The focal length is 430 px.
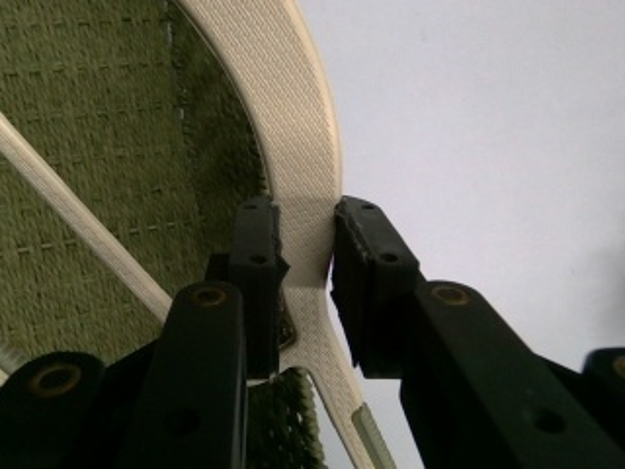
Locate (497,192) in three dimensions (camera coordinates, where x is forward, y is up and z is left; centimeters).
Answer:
(39.2, 3.8, -16.4)

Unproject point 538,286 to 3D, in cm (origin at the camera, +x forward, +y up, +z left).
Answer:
(42.1, -5.0, -21.4)

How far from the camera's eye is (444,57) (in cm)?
36.1

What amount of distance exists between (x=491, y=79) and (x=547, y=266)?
186 mm

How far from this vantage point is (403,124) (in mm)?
344

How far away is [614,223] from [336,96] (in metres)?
0.350

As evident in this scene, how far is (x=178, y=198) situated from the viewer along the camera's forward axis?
0.261 m

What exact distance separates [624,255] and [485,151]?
0.226 metres

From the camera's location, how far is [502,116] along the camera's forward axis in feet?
1.291

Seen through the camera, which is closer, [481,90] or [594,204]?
[481,90]

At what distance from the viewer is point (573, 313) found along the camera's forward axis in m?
0.445

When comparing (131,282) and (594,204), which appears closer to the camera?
(131,282)

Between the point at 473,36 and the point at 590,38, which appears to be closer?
the point at 473,36

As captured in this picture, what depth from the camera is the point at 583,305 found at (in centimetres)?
45.1

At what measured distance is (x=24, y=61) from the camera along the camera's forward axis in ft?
0.730

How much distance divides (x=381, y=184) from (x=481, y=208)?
0.107m

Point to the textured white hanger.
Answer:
[295,147]

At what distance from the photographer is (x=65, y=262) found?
0.765ft
